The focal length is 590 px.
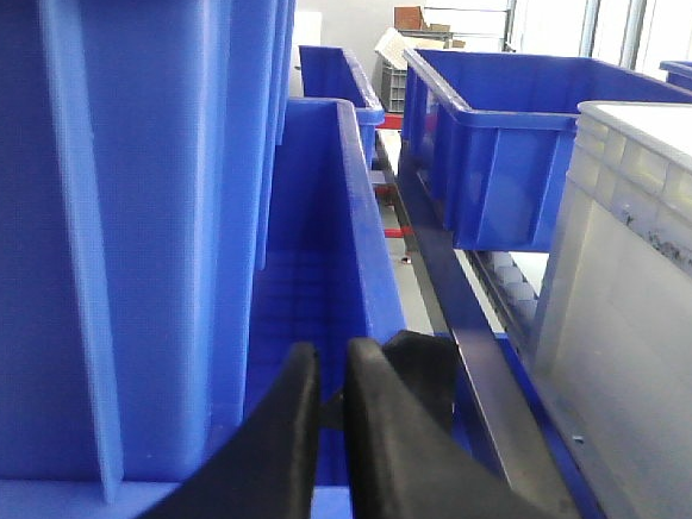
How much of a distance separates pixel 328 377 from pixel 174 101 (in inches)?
13.24

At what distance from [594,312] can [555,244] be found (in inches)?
2.82

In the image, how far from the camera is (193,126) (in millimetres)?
133

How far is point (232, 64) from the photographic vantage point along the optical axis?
14.8 centimetres

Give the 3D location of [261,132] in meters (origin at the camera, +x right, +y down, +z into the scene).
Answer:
(-0.025, -0.038, 0.172)

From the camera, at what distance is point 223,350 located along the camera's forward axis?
19.3 centimetres

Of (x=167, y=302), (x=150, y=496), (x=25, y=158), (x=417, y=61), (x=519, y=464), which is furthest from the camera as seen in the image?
(x=417, y=61)

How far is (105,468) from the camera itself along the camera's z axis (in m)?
0.17

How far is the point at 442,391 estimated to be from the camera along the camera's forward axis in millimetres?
197

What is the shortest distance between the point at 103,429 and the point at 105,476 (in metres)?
0.02

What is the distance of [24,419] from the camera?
167 millimetres

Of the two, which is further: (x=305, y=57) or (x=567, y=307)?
(x=305, y=57)

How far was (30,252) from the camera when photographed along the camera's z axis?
0.14 metres

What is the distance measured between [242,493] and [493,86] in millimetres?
990

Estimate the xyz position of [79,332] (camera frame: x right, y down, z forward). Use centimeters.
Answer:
(-7.0, 1.9, 15.4)

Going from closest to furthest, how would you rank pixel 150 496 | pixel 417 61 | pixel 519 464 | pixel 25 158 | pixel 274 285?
pixel 25 158 → pixel 150 496 → pixel 519 464 → pixel 274 285 → pixel 417 61

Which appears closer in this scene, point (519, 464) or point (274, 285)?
point (519, 464)

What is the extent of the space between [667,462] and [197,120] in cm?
32.7

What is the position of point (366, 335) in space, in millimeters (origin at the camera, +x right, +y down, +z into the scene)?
(8, 30, 234)

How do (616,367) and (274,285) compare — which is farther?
(274,285)

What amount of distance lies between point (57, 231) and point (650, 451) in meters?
0.35

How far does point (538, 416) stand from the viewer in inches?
18.35

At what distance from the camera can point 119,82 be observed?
127 mm
